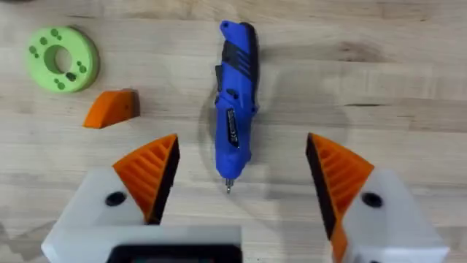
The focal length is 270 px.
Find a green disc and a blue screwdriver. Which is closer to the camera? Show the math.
Green disc: pixel (62, 59), depth ≈ 36.9 cm
Blue screwdriver: pixel (235, 109), depth ≈ 33.5 cm
Depths: 33.5 < 36.9
Closer to the camera: blue screwdriver
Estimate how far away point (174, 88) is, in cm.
37.4
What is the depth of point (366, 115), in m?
0.373
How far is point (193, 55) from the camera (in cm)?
36.6
